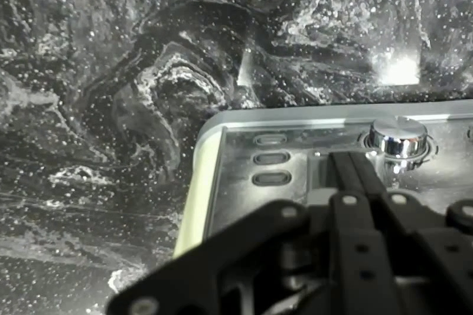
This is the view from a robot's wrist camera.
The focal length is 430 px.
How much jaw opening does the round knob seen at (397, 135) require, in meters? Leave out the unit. 0.027
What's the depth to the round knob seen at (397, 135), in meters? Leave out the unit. 0.210
